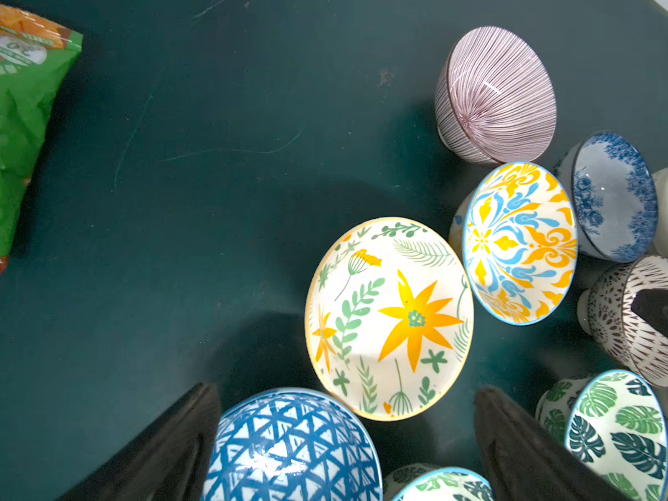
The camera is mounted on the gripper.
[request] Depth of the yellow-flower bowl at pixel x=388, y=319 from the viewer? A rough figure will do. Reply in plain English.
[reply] The z-distance from the camera to the yellow-flower bowl at pixel x=388, y=319 is 23cm.
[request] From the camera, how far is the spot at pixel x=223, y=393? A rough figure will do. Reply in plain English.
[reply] The depth of the spot at pixel x=223, y=393 is 20cm.
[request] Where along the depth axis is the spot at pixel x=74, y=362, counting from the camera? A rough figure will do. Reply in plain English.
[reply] By my estimate, the spot at pixel x=74, y=362 is 18cm from the camera.
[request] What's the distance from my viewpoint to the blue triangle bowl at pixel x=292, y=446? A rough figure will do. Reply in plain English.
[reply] The depth of the blue triangle bowl at pixel x=292, y=446 is 20cm.
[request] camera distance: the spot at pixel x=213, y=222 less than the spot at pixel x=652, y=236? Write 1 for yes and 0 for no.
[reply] 1
